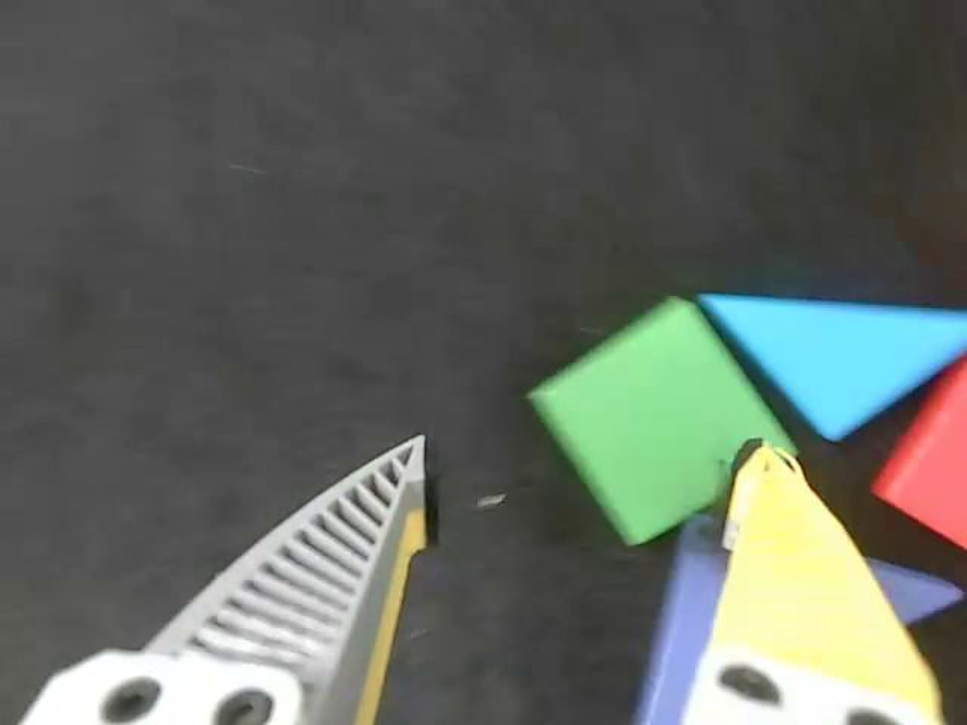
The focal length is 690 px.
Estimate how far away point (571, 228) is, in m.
0.155
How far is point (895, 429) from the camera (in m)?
0.141
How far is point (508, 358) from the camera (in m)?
0.157
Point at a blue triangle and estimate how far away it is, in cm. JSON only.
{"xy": [837, 355], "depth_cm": 13.7}
